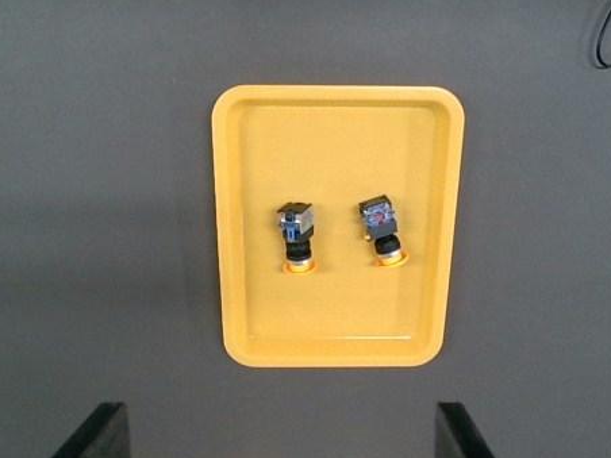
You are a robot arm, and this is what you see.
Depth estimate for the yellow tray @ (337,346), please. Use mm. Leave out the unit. 652
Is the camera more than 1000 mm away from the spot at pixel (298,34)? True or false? false
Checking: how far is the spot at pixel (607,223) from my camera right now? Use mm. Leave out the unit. 614
